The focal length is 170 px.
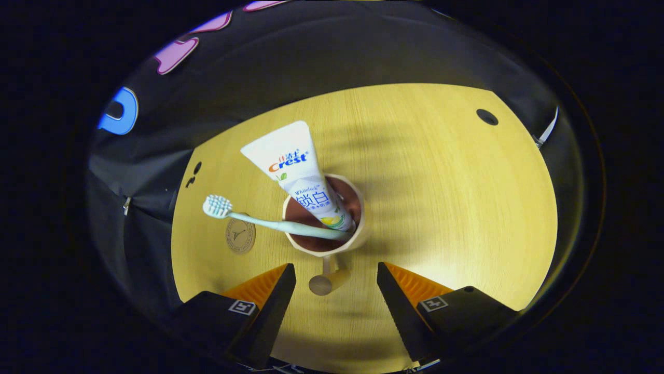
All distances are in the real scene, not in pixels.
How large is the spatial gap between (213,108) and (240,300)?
18.84 inches

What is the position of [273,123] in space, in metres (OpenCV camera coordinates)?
(-0.154, -0.201, 0.380)

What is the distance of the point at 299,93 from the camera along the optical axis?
1.082 ft

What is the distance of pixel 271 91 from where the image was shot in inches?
11.99

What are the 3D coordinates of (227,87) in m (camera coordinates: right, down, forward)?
(-0.234, -0.264, 0.246)

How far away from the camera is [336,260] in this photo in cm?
21.6

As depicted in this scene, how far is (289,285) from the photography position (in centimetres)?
11.5

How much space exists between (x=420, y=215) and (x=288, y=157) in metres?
0.188

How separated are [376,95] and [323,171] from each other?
23.4 centimetres

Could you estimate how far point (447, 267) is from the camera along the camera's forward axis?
0.162 meters

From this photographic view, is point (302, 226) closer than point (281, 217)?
Yes

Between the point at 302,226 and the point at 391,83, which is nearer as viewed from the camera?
the point at 302,226

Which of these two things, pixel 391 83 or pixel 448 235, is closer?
pixel 448 235

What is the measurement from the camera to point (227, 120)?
39.2 cm

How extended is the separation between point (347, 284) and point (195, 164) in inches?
26.44

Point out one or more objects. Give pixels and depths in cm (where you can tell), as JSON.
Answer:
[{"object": "round coaster", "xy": [240, 235], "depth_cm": 28.5}, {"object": "white toothpaste tube", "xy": [291, 162], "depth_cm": 10.5}, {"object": "wooden desktop", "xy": [456, 208], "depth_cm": 18.6}, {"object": "pale green toothbrush", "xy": [259, 221]}, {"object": "beige cup", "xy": [317, 251], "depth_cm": 13.0}]

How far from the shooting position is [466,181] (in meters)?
0.192

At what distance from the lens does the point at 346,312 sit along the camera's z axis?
0.179 metres
